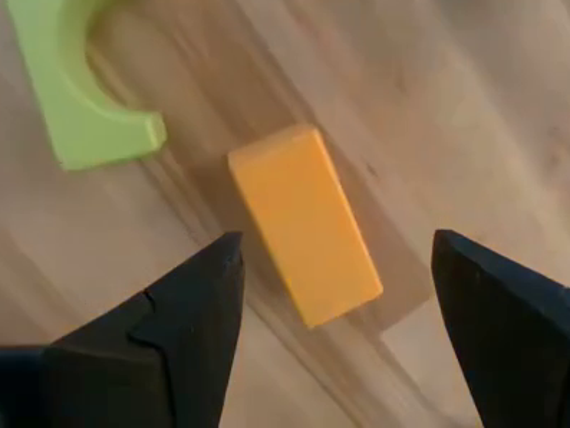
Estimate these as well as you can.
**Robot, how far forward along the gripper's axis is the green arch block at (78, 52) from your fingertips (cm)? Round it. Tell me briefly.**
4 cm ahead.

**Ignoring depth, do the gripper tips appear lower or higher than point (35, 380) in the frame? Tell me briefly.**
The gripper tips are higher in the frame.

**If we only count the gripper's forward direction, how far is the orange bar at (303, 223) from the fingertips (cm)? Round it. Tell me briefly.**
Still 3 cm.

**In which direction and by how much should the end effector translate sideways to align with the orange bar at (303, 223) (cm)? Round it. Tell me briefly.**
For the orange bar at (303, 223): 1 cm left.

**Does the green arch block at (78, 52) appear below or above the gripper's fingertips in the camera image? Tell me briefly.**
The green arch block at (78, 52) appears above the gripper's fingertips in the camera image.

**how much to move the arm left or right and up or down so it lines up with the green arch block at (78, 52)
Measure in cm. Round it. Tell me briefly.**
7 cm left and 4 cm up, roughly.

